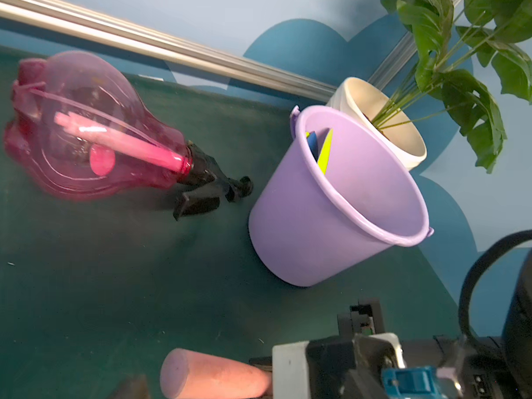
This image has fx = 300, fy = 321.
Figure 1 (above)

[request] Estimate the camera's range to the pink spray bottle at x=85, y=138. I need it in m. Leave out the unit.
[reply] 0.267
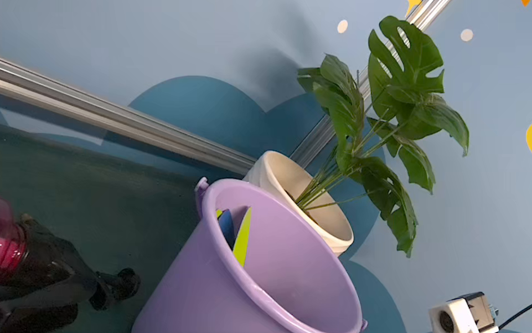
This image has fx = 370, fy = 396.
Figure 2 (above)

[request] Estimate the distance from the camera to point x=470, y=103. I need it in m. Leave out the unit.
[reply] 0.728
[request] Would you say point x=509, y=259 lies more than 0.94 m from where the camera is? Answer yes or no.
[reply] no
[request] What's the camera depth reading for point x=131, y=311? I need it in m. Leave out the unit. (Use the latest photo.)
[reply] 0.435
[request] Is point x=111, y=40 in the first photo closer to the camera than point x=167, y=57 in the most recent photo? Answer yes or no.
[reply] yes
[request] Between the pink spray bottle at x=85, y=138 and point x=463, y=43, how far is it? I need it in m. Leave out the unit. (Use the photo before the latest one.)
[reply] 0.647
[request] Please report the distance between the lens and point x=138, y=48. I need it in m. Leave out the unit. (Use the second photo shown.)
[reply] 0.589
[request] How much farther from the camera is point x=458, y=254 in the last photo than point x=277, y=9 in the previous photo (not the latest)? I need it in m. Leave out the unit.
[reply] 0.114
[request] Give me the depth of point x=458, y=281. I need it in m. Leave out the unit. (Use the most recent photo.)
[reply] 0.675
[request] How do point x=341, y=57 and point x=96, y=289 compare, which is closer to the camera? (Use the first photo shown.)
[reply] point x=96, y=289
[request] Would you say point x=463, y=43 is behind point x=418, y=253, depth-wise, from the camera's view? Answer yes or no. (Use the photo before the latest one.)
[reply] no
